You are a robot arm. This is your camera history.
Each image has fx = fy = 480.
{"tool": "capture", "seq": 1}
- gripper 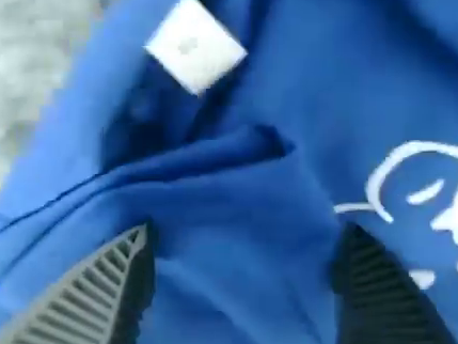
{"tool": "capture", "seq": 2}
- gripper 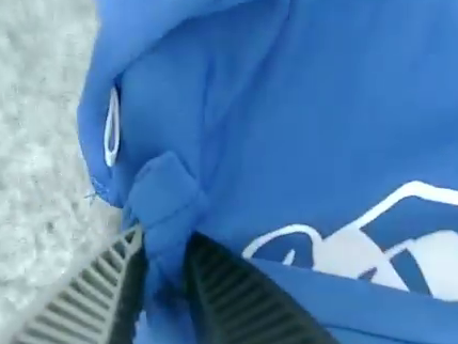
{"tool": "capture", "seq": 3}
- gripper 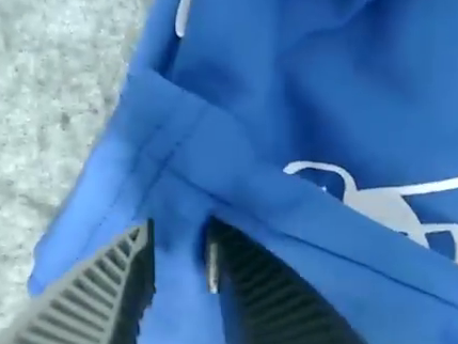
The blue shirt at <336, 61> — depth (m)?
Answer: 0.147 m
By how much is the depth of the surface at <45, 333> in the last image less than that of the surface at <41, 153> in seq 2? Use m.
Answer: 0.115 m
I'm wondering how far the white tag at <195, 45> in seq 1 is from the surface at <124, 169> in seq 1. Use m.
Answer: 0.038 m
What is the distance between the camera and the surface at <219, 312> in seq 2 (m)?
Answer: 0.102 m
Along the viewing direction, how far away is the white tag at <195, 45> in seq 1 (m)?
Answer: 0.116 m
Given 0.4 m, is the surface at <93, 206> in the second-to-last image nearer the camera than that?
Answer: Yes
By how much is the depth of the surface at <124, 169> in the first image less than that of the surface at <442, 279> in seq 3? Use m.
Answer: 0.025 m
